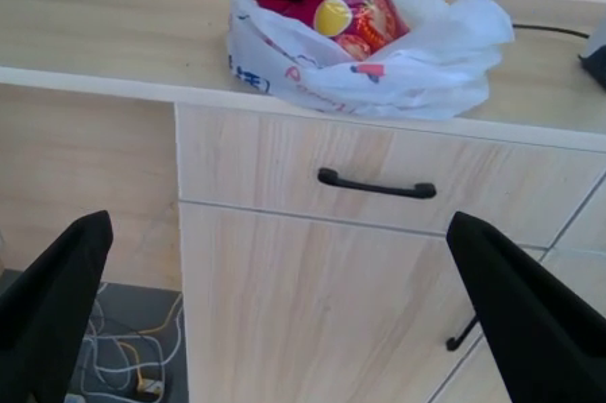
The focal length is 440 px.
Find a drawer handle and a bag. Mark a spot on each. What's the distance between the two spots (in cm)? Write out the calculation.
Drawer handle: pixel (423, 192), depth ≈ 48.0 cm
Bag: pixel (420, 80), depth ≈ 38.2 cm
Gap across the image ≈ 9.5 cm
Depth gap = 48.0 − 38.2 = 9.8 cm
Straight-line distance = √(gap across the image² + depth gap²) = √(9.5² + 9.8²) = 13.6 cm
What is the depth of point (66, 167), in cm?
109.5
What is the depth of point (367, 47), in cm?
41.1
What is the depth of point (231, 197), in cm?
52.8
